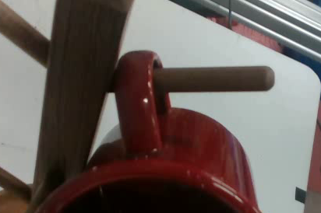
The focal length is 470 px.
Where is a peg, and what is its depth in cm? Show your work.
Pixel: (216, 79)
Endpoints: (154, 81), (274, 77)
Apparent size = sqrt((274 - 154)**2 + (81 - 77)**2) = 120 px
True size ~ 4.5 cm
Distance = focal length * true size / apparent size = 470 * 4.5 / 120 = 17.6 cm
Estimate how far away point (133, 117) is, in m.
0.18
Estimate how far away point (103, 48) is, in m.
0.17
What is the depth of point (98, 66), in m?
0.17
